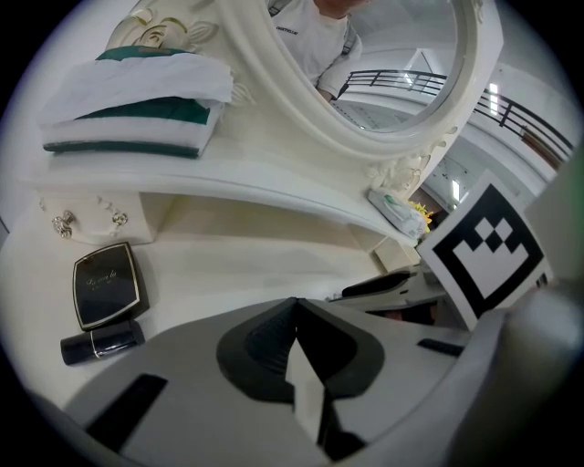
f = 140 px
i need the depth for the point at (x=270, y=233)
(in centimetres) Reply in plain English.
In this image, the depth of the point at (x=270, y=233) is roughly 20.5 centimetres.
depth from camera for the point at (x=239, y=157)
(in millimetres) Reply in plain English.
Looking through the camera, the point at (x=239, y=157) is about 124 millimetres away.
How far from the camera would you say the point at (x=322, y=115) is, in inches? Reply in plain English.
The camera sees the point at (x=322, y=115) at a depth of 5.7 inches.
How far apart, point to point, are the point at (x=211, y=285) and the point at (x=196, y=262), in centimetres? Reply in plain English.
The point at (x=211, y=285) and the point at (x=196, y=262) sit about 2.9 centimetres from each other.
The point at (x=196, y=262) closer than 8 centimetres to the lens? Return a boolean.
False
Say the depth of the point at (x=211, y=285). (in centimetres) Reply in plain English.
Seen from the camera, the point at (x=211, y=285) lies at a depth of 11.6 centimetres.
